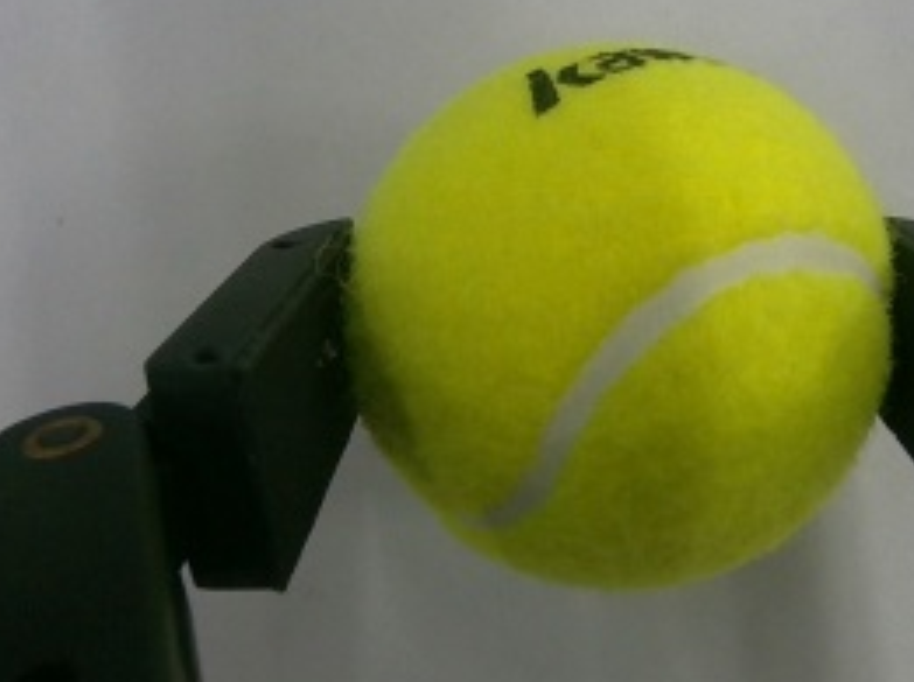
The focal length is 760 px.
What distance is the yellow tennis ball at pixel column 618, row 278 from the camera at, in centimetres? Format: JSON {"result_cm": 6.1}
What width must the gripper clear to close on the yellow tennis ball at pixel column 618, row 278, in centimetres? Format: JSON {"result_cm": 5.2}
